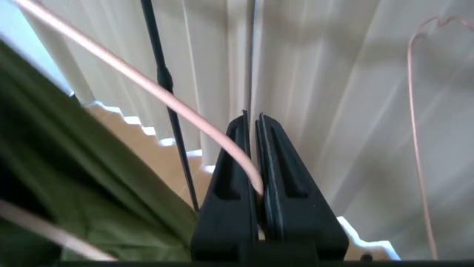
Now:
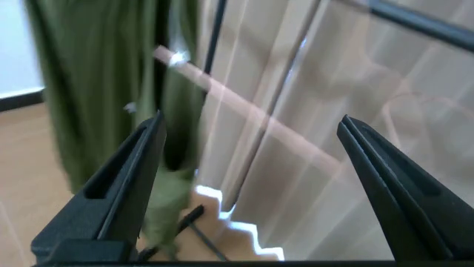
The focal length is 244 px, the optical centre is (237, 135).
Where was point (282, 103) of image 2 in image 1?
[258, 63]
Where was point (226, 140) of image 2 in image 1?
[216, 116]
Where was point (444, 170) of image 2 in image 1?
[450, 84]
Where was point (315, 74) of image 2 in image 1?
[281, 22]
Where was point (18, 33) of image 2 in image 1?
out of view
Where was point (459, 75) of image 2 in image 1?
out of view
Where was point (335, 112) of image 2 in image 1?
[316, 56]
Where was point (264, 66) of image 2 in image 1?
[225, 28]
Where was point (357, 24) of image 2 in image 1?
out of view
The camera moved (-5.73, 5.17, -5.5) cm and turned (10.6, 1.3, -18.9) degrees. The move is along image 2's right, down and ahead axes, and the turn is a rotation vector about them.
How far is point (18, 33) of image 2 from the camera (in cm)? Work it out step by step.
In image 1: out of view, so can't triangulate
Estimated depth ≈ 127.5 cm
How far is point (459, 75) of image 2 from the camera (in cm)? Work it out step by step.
In image 1: out of view, so can't triangulate
Estimated depth ≈ 49.6 cm
